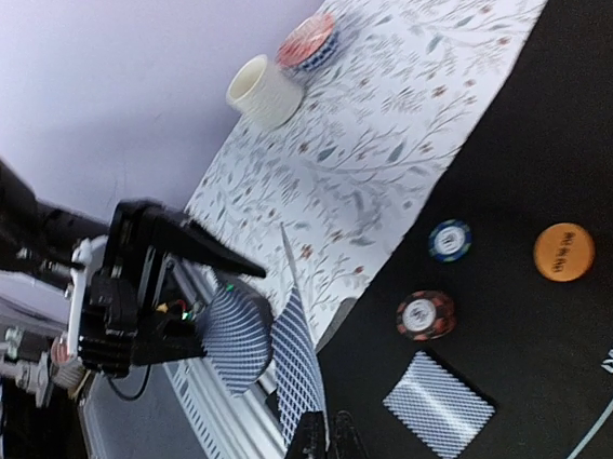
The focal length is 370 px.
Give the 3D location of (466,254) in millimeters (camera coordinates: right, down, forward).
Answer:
(142, 22, 307)

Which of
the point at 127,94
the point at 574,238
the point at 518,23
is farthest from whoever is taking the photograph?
the point at 127,94

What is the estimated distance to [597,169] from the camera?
244mm

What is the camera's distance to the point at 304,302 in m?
0.41

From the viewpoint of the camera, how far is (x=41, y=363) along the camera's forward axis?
1048mm

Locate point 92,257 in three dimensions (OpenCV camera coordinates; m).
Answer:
(-0.116, 0.015, 0.177)

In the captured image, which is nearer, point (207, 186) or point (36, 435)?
point (207, 186)

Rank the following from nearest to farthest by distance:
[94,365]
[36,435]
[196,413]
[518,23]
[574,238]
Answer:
[94,365] < [574,238] < [518,23] < [196,413] < [36,435]

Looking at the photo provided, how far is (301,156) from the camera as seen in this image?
1.687ft

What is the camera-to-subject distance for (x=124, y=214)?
19.9 cm

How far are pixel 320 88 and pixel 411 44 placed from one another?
0.523ft

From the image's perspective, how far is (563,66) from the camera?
29.0cm

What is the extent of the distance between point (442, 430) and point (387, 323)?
114mm

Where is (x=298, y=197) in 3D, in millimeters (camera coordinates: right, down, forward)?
(-10, -43, 485)

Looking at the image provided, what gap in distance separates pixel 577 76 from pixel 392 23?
0.30 meters

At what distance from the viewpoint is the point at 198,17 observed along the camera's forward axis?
0.61 m

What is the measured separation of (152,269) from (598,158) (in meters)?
0.37

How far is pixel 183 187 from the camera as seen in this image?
29.51 inches

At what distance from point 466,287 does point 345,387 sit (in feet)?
0.49

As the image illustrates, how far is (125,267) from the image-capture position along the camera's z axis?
201 mm

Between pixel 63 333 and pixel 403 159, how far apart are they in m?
0.79

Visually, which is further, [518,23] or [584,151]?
[518,23]

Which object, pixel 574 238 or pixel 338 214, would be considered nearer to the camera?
pixel 574 238
